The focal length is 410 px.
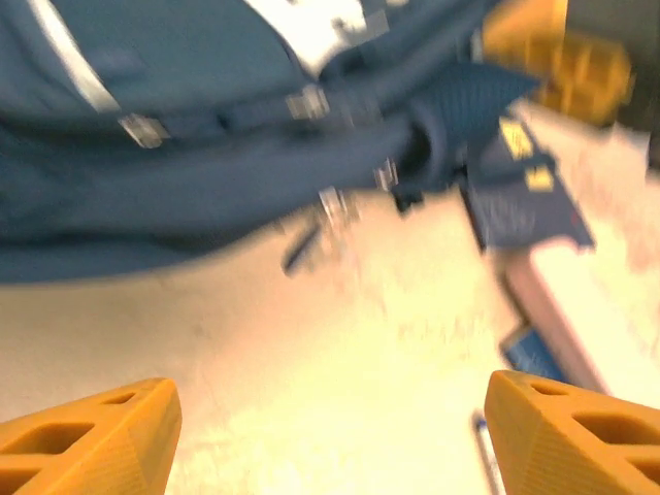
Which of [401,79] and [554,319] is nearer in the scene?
[401,79]

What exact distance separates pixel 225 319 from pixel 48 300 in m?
0.089

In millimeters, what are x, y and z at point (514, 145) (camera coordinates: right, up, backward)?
(205, 111, -439)

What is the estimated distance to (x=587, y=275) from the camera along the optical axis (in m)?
0.333

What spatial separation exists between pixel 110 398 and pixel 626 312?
0.466 metres

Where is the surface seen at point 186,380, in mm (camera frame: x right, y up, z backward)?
(-73, -69, -210)

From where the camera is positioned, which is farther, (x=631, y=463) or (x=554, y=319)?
(x=554, y=319)

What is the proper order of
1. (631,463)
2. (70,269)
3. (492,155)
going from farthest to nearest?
1. (492,155)
2. (70,269)
3. (631,463)

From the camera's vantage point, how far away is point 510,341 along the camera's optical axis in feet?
1.027

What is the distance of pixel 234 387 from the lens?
217 mm

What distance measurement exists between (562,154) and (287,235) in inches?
16.06

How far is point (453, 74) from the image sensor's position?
0.173 meters

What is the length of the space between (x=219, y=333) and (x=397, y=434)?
12.1cm

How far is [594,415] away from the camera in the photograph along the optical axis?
0.071m

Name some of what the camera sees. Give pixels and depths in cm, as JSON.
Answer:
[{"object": "yellow label", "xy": [538, 178], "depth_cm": 44.1}]

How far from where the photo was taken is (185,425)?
19.9cm

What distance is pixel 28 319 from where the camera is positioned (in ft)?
0.639

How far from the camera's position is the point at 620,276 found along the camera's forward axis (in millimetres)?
422
